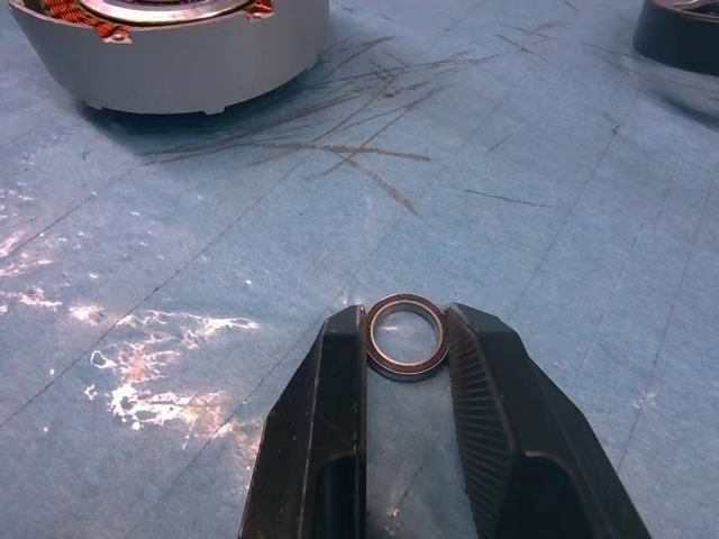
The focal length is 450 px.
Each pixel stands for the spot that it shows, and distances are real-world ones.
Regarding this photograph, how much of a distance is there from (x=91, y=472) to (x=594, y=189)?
5.87 inches

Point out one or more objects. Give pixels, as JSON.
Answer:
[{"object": "small ring", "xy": [406, 334]}]

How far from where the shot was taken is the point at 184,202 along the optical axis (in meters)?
0.13

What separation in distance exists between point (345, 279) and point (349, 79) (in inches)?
3.48

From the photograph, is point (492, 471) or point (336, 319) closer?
point (492, 471)

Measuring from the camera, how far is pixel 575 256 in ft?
0.39

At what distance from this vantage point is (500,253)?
12.0cm

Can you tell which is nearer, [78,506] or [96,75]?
[78,506]

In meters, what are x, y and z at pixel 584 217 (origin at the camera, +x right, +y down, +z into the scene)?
(0.067, -0.016, 0.127)

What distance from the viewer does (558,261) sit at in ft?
0.39

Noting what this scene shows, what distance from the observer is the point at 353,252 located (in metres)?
0.12

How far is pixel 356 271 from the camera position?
0.379 feet

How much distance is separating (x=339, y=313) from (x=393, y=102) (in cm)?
9.6

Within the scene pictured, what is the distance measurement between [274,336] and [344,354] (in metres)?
0.03

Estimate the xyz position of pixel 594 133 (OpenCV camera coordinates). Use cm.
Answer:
(8.3, -4.8, 15.2)

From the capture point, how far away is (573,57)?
17.9 centimetres

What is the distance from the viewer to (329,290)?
111 mm

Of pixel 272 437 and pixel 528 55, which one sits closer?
pixel 272 437
